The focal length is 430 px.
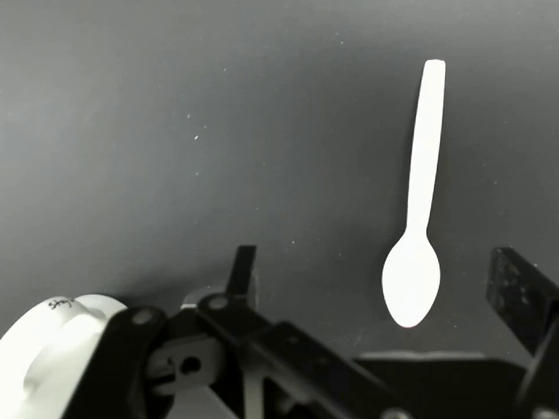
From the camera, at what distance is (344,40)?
0.739 feet

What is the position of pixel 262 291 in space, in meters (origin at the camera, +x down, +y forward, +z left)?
(0.052, 0.274, 0.010)

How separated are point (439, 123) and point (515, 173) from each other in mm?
49

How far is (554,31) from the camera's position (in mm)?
204

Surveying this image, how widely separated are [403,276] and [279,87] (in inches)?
5.02

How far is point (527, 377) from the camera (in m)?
0.077

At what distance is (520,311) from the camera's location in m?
0.134

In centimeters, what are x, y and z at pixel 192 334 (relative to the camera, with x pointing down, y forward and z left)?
(3.3, 11.2, 2.3)

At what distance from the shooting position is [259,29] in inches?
9.19

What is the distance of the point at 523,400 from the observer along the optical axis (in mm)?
72

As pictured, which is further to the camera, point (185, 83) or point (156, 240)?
point (156, 240)

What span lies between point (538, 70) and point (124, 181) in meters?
0.242

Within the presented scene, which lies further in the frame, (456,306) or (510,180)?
(456,306)

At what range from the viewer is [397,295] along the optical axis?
0.241 m

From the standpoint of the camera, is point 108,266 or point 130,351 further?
point 108,266

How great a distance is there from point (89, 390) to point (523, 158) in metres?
0.223

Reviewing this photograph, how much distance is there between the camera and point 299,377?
8.1cm

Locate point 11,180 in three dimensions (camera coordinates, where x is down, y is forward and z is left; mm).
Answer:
(-20, 292, 178)

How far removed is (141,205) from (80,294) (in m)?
0.085

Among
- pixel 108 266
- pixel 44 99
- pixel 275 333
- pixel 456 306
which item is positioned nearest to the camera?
pixel 275 333

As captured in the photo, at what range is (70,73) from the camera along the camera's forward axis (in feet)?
0.863

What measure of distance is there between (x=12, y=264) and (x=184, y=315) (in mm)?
251

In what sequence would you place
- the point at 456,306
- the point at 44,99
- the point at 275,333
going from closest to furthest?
the point at 275,333 → the point at 456,306 → the point at 44,99
